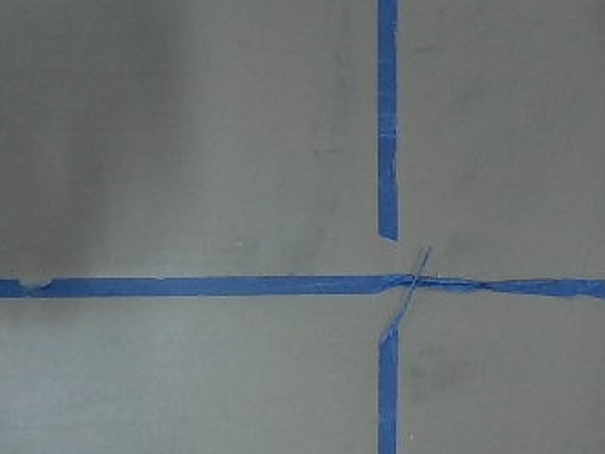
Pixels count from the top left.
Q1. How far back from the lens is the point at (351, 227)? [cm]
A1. Around 43.0 cm.

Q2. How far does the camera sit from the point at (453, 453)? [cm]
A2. Around 44.0 cm.

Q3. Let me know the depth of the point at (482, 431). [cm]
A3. Around 43.8 cm.

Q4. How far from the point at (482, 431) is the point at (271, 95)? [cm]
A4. Around 20.6 cm.

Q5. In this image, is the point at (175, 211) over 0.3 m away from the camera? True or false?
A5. True.

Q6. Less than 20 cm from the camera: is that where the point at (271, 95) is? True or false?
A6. False.

